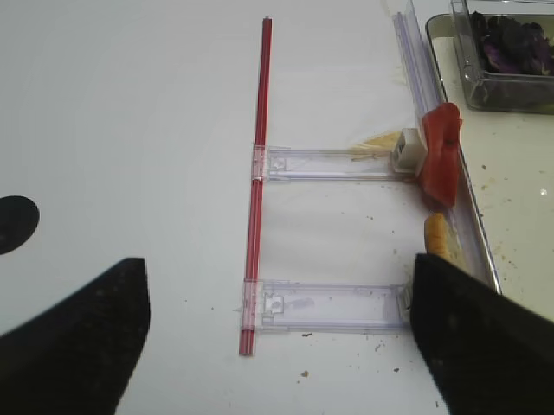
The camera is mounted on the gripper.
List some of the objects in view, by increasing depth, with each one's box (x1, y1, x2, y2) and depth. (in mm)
1. red rod: [239, 17, 272, 356], 317 mm
2. clear plastic strip: [242, 280, 409, 334], 333 mm
3. red pepper piece: [418, 103, 461, 208], 355 mm
4. black round disc: [0, 195, 40, 255], 383 mm
5. beige tray: [427, 15, 554, 319], 408 mm
6. clear plastic strip: [252, 146, 415, 182], 411 mm
7. clear plastic container: [451, 0, 554, 114], 428 mm
8. purple leafy vegetable: [471, 12, 554, 75], 462 mm
9. clear plastic strip: [393, 2, 441, 121], 463 mm

